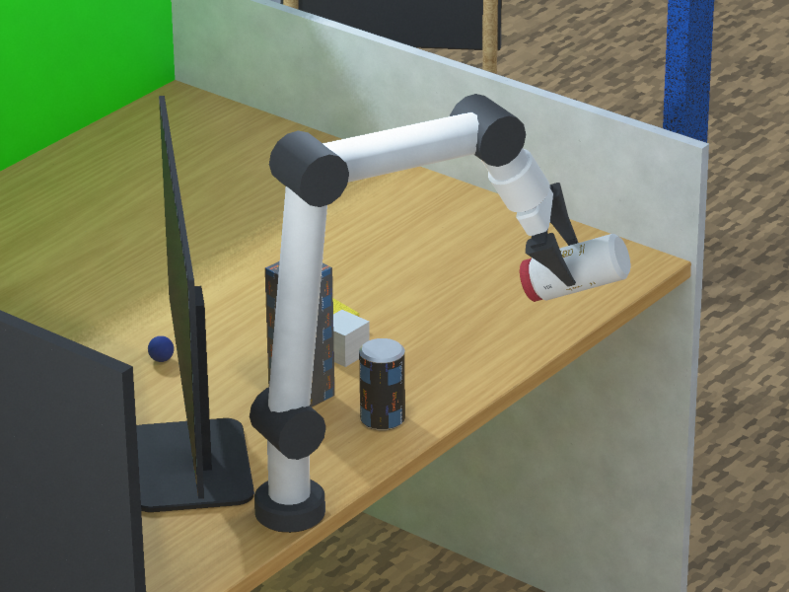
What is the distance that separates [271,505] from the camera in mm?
4200

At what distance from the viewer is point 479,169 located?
16.627ft

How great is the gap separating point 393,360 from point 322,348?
134mm

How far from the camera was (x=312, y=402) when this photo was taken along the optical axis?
176.49 inches

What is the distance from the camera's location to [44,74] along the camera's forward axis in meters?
5.162

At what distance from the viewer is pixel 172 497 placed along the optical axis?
426.4 cm

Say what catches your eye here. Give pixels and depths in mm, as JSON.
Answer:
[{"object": "ball", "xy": [161, 348], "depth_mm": 4577}, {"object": "cube", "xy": [348, 336], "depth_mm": 4566}]

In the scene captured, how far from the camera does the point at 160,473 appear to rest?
4.319 meters

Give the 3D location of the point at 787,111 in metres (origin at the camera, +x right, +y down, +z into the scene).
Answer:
(0.906, -0.424, 7.018)

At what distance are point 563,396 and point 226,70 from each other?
83.6 centimetres

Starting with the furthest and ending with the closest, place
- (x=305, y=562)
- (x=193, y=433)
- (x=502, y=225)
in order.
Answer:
(x=305, y=562) → (x=502, y=225) → (x=193, y=433)

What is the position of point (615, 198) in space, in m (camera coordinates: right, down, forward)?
(0.357, -0.156, 4.905)

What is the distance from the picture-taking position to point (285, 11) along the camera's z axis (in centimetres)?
520.6

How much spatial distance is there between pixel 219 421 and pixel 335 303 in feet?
1.166

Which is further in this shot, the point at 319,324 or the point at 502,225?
the point at 502,225

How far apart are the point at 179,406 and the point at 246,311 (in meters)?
0.290

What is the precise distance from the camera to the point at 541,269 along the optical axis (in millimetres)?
4320

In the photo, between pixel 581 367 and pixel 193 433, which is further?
pixel 581 367
